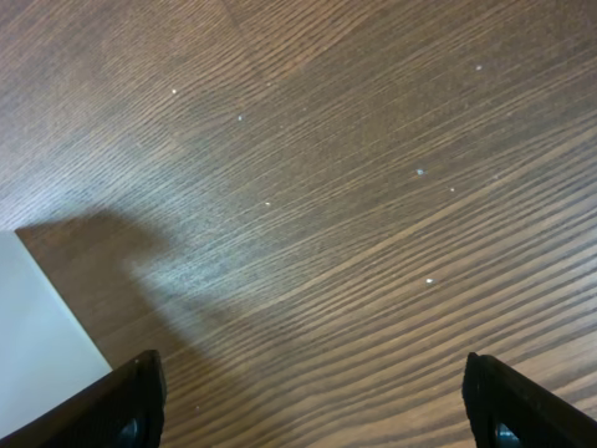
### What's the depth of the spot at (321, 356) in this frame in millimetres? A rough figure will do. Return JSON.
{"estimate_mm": 274}

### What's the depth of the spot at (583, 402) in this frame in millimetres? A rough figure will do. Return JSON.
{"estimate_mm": 232}

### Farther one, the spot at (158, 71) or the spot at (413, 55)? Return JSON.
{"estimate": "spot at (158, 71)"}

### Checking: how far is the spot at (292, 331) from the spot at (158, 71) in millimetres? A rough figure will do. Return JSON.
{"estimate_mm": 199}

